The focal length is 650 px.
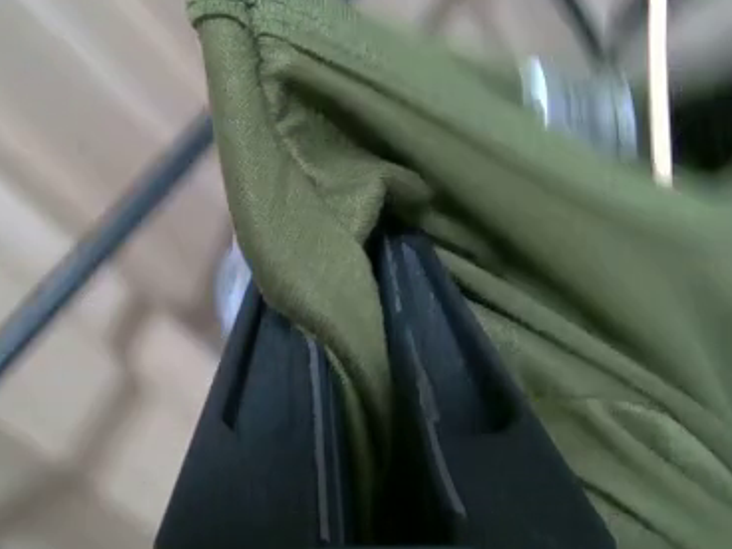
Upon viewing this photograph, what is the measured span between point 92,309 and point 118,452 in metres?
0.18

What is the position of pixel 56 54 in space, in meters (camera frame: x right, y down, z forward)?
(-0.288, -0.205, 0.569)

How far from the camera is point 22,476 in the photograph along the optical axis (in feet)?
1.97

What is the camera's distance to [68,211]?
619mm

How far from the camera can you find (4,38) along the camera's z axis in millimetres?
552

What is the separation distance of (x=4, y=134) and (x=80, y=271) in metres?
0.25

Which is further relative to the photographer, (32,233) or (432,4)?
(432,4)

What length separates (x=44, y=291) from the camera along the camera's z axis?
41.7 centimetres

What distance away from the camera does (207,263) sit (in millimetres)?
658

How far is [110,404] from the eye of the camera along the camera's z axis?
632mm

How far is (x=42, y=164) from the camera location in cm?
60.1

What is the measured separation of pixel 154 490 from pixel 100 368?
169 millimetres

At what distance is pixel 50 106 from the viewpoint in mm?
586

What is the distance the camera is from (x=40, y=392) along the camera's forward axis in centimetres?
60.2

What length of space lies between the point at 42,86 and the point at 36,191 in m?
0.10

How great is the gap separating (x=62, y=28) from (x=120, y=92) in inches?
2.93

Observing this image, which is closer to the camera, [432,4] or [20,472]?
[20,472]

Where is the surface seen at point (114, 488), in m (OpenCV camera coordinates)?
(-0.271, 0.229, 0.669)

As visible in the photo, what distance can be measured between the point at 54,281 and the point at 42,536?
324 mm

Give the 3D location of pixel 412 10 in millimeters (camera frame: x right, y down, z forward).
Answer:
(54, -326, 803)
